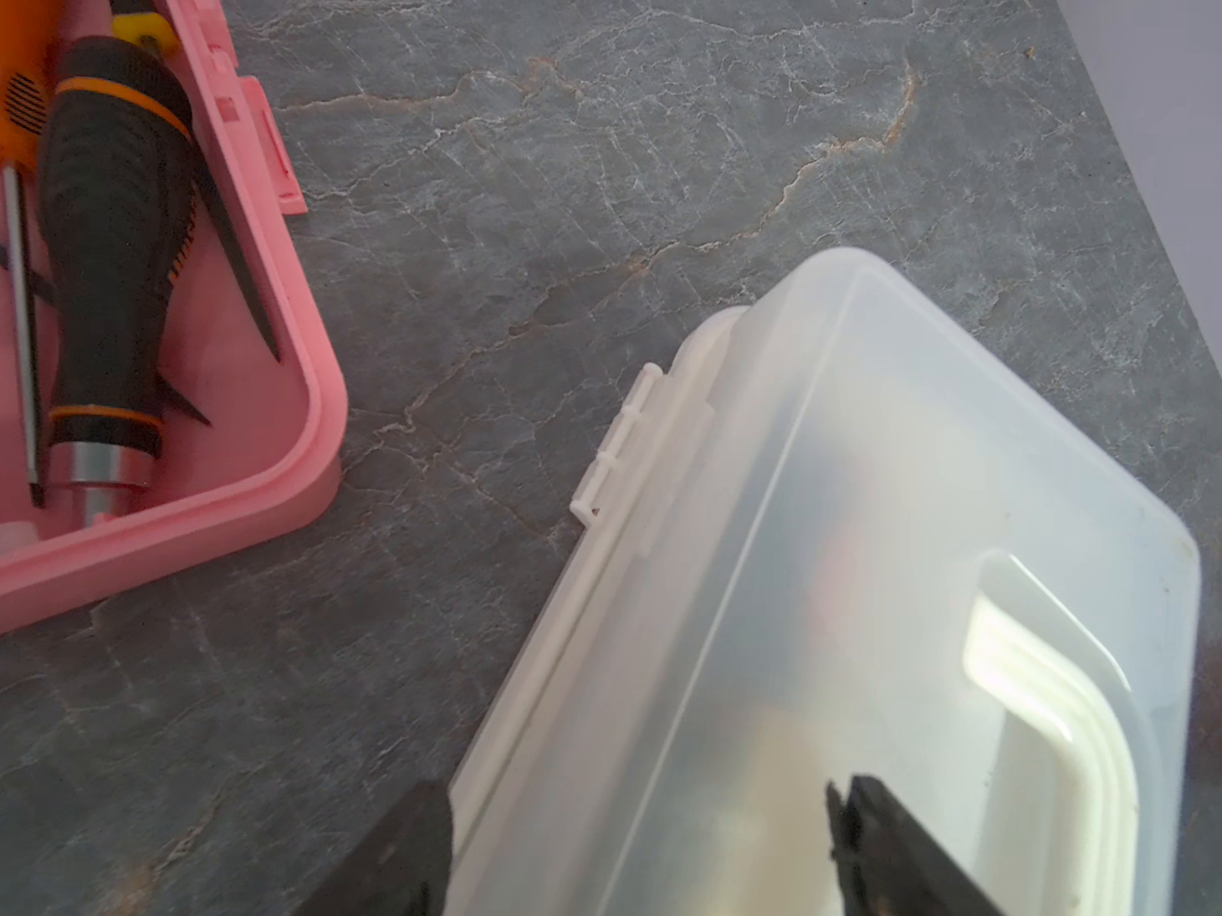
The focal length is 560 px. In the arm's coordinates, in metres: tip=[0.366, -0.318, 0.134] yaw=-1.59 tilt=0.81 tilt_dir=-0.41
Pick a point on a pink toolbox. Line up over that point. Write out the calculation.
Pink toolbox: pixel (84, 557)
Spot straight below the gripper: (513, 735)
Gap right in the picture: about -0.101 m
Gap up in the picture: about 0.043 m
Picture right, in the arm's axes = (cos(yaw), sin(yaw)) = (cos(-1.59), sin(-1.59)) = (-0.019, -1.000)
Picture up, in the arm's axes = (-sin(yaw), cos(yaw)) = (1.000, -0.019)
Move = gap right * picture right + gap up * picture up = -0.101 * (-0.019, -1.000) + 0.043 * (1.000, -0.019) = (0.045, 0.100) m
New position = tip + move = (0.366, -0.318) + (0.045, 0.100) = (0.411, -0.218) m
Length of the move = sqrt(0.045^2 + 0.100^2) = 0.110 m
Lined up already (within 0.02 m)? 0.110 >= 0.02, so no
